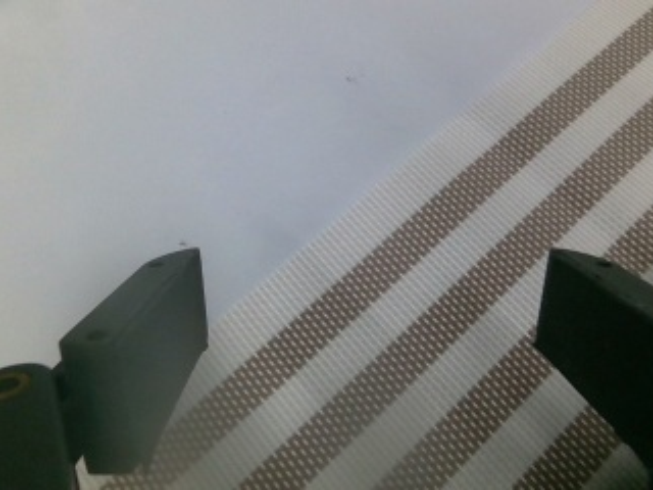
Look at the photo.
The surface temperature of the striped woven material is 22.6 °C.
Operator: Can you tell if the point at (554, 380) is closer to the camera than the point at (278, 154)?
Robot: Yes
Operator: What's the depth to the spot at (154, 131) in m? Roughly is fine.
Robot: 0.15 m
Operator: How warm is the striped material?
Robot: The striped material's surface is at 22.6 °C.
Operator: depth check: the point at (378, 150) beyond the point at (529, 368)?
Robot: Yes
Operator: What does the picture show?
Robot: Two dark gripper fingers are over a plain pale surface and a woven material with brown and white diagonal stripes.
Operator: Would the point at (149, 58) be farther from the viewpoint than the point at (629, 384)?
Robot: Yes
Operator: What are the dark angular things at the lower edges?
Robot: Gripper fingers
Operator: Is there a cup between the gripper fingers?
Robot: No, there is no cup between them.
